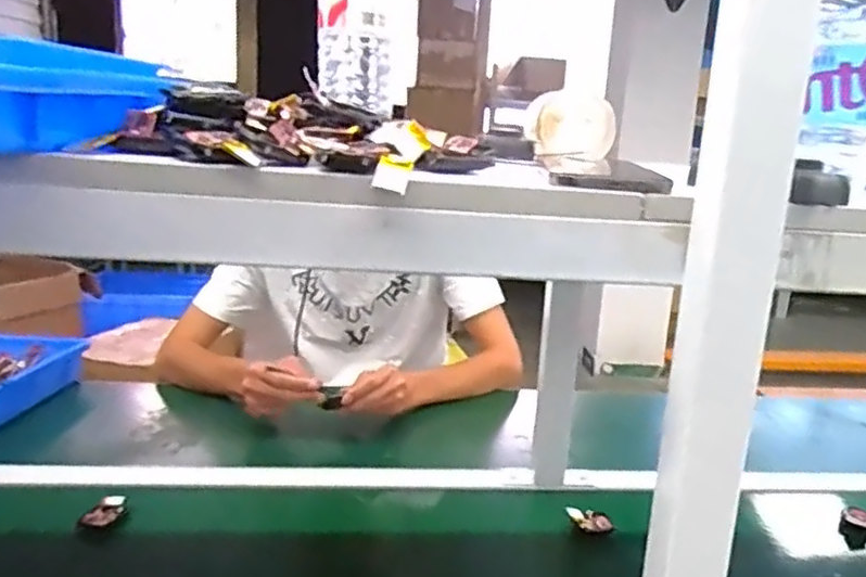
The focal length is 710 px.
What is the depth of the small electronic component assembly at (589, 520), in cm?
84.0
